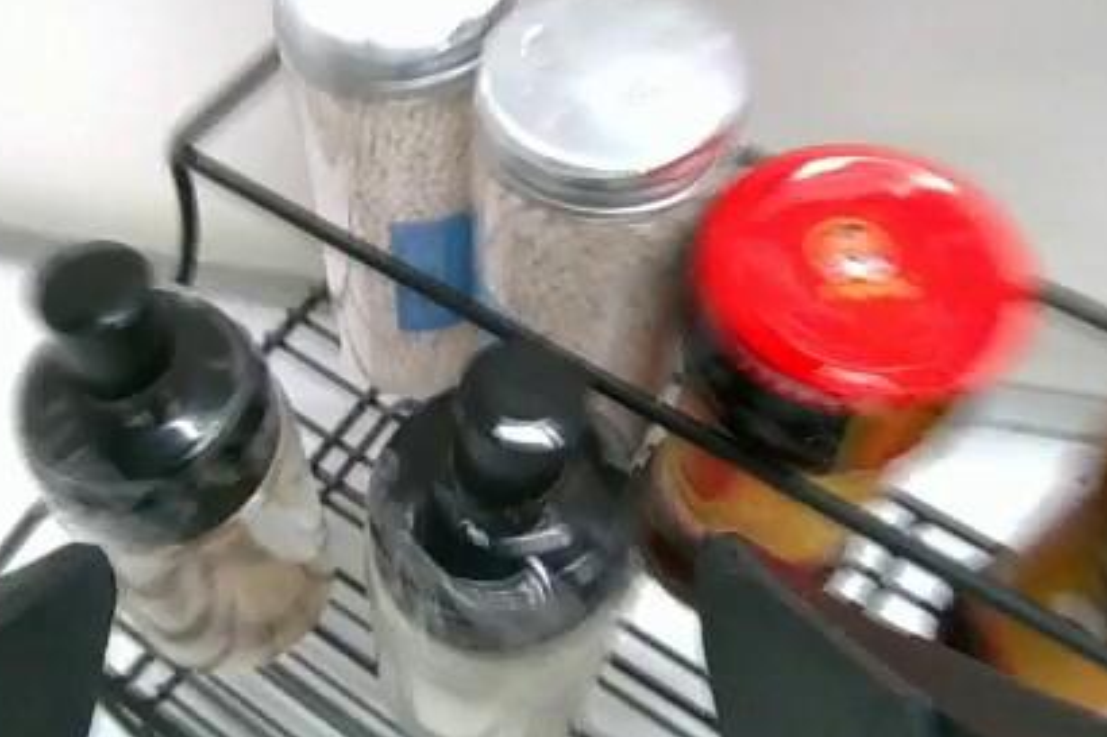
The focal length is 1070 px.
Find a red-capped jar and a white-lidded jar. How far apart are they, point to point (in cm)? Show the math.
Red-capped jar: pixel (857, 282), depth ≈ 21.4 cm
White-lidded jar: pixel (611, 85), depth ≈ 22.3 cm
Difference across the image ≈ 6.4 cm
Depth difference = 22.3 - 21.4 = 0.9 cm
Total distance = sqrt(difference across the image^2 + depth difference^2) = sqrt(6.4^2 + 0.9^2) = 6.5 cm
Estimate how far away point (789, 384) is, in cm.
21.0
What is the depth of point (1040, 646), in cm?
24.7
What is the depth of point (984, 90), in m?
0.39
